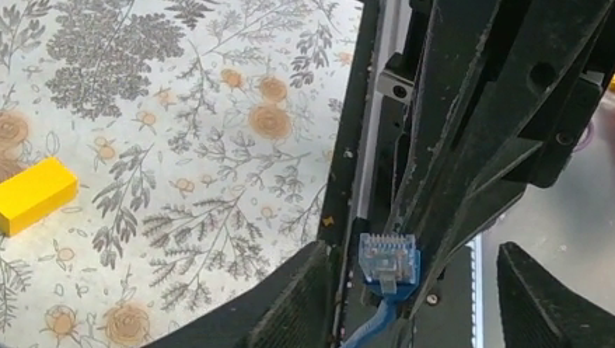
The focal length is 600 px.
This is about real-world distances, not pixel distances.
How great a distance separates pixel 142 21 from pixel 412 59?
1.359 feet

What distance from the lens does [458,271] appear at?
53.7 cm

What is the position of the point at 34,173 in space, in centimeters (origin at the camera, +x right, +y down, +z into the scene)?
(-17.8, -0.1, 44.2)

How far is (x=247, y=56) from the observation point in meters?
0.606

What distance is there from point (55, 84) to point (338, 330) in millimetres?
294

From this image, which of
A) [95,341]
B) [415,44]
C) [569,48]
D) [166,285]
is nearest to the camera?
[569,48]

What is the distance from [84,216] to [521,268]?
399 mm

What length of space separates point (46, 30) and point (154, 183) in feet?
0.544

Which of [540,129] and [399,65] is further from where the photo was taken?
[399,65]

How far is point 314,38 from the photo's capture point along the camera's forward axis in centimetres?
65.3

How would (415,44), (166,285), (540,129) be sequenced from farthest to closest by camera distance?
(166,285) → (415,44) → (540,129)

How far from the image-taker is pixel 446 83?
0.169 meters

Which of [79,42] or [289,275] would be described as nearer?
[289,275]

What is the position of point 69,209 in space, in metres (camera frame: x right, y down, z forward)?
(-0.164, 0.025, 0.462)

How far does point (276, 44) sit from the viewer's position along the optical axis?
0.629 metres

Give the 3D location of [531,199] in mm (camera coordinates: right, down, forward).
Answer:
(246, 29, 632)

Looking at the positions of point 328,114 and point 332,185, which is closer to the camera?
point 332,185

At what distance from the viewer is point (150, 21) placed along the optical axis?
58.8 centimetres

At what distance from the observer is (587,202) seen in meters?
0.661

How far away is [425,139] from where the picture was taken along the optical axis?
6.71 inches

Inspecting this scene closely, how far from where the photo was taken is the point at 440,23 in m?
0.169

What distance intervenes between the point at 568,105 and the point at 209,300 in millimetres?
330

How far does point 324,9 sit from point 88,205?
0.349 metres
